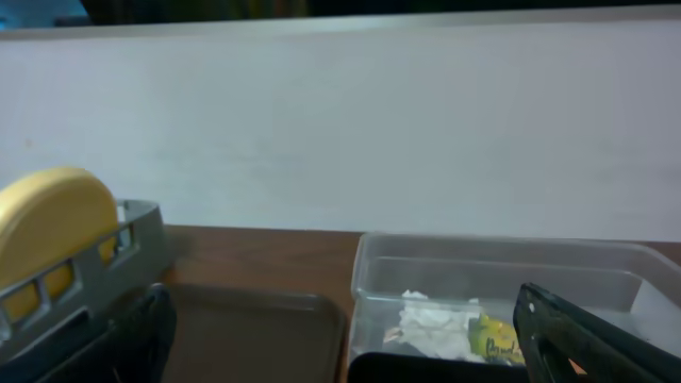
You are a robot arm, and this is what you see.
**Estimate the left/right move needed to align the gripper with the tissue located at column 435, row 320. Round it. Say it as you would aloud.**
Four inches to the right

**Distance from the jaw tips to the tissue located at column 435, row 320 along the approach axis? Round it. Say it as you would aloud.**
Eight inches

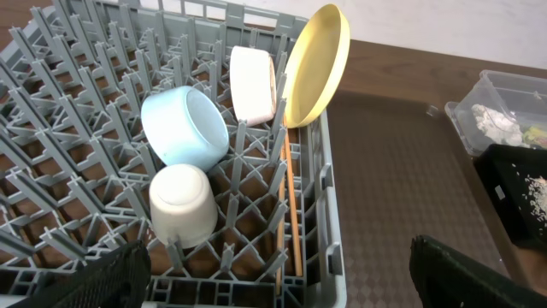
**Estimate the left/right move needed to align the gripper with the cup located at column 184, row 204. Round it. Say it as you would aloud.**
Three inches to the left

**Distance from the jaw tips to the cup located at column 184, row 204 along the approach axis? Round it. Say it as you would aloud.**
Six inches

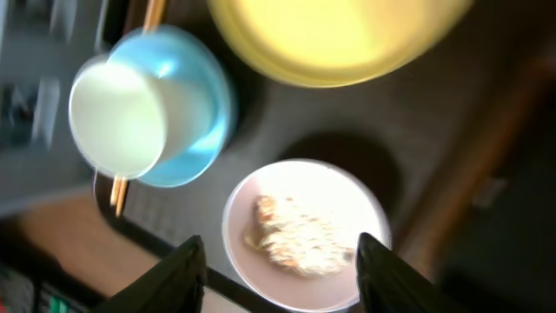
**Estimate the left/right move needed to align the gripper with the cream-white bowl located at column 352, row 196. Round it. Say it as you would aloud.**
Two inches to the right

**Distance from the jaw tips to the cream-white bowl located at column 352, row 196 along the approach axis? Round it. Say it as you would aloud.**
Five inches

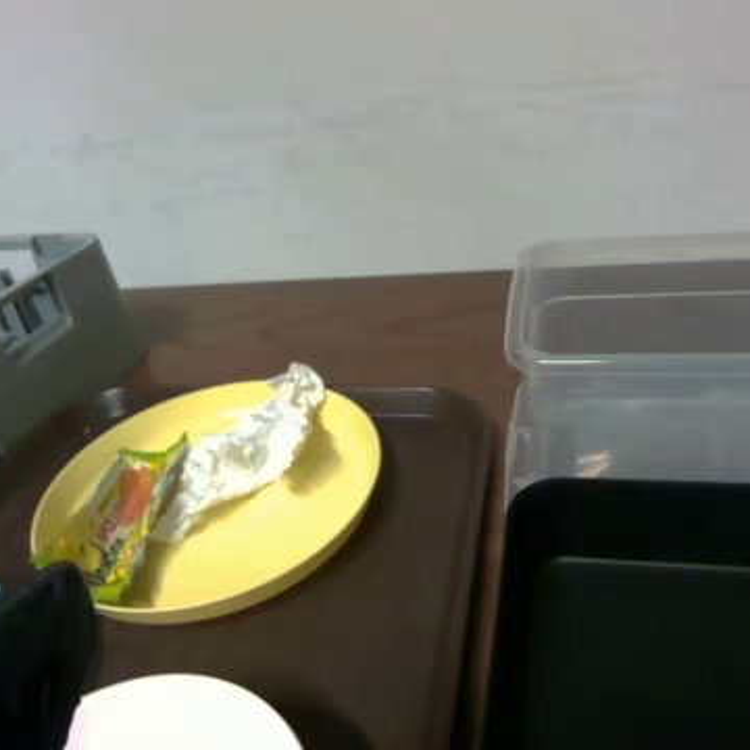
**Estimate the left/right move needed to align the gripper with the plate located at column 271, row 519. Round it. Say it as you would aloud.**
Three inches to the left

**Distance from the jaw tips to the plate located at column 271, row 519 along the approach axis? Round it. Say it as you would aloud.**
Nine inches

